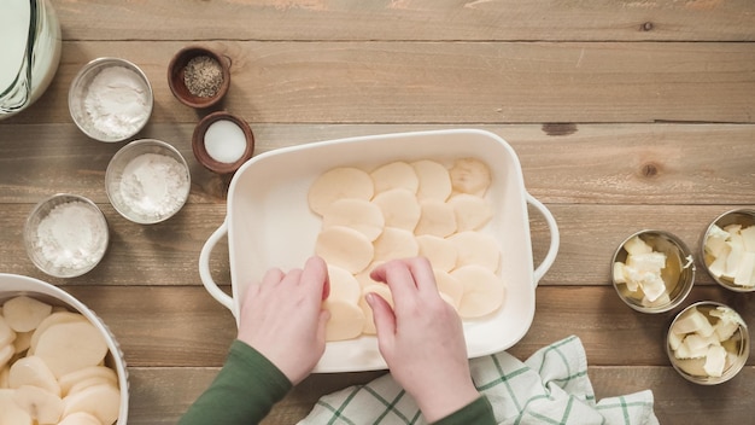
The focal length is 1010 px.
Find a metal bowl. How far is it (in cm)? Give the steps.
Position in the image: (668, 274)
Edges: (642, 312), (674, 236)
Span in pixels = √((674 - 642)² + (312 - 236)²) = 82 px
Physical span ≈ 8.8 cm
Distance from the camera = focal length · physical span / span in pixels = 1010 · 8.8 / 82 = 108.4 cm
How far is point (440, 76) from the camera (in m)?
1.11
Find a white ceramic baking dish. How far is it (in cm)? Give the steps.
Position in the image: (296, 228)
Edges: (226, 216), (556, 240)
Span in pixels = √((556 - 226)² + (240 - 216)²) = 331 px
Physical span ≈ 34.5 cm
Distance from the camera = focal length · physical span / span in pixels = 1010 · 34.5 / 331 = 105.3 cm
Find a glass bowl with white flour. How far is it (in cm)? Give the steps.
Position in the image: (147, 181)
Edges: (105, 185), (189, 178)
Span in pixels = √((189 - 105)² + (185 - 178)²) = 84 px
Physical span ≈ 9.0 cm
Distance from the camera = focal length · physical span / span in pixels = 1010 · 9.0 / 84 = 108.2 cm
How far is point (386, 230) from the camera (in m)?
1.04
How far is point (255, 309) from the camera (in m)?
1.00
